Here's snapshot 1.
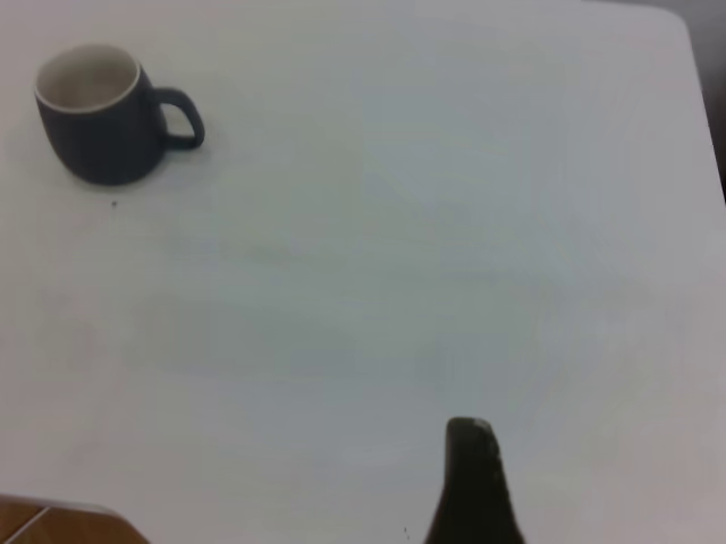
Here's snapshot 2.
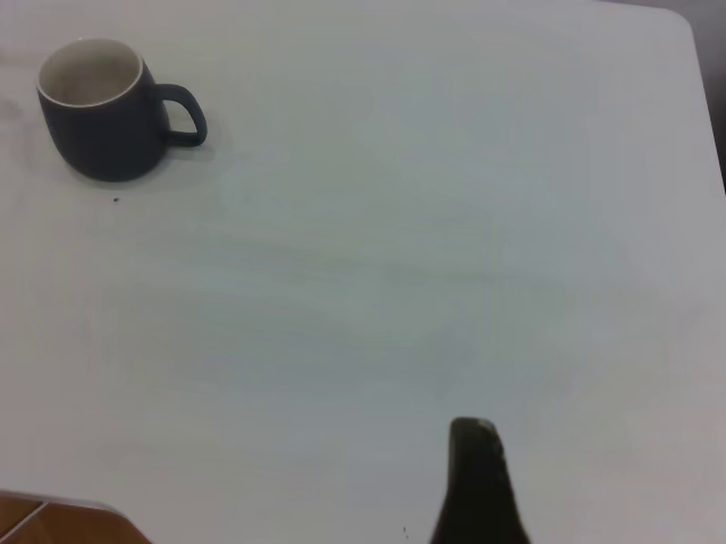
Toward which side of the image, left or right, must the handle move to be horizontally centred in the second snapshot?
right
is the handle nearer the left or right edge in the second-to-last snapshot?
left
